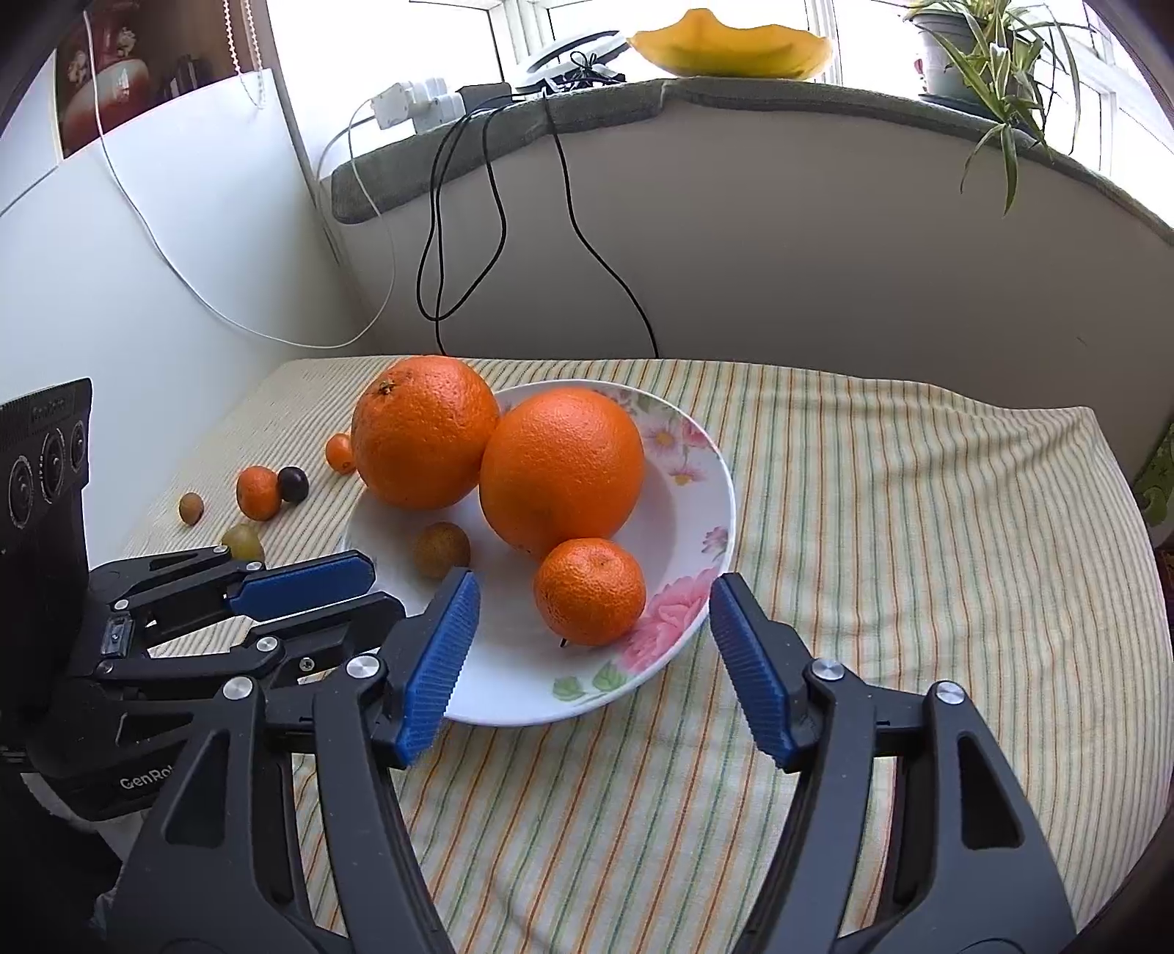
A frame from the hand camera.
In the picture, is the small brown round fruit at (442, 548) further left or further right than the striped cloth at (931, 534)?
Answer:
left
For the white flowered plate at (519, 677), the stationary target, which direction must the striped cloth at (931, 534) be moved horizontally in the image?
Answer:
left
Versus the slightly smaller orange at (588, 584), is the striped cloth at (931, 534) further right or further left in the image?
Answer:
right
Is the slightly smaller orange at (588, 584) less than 4 inches wide from edge to edge?
Answer:
Yes
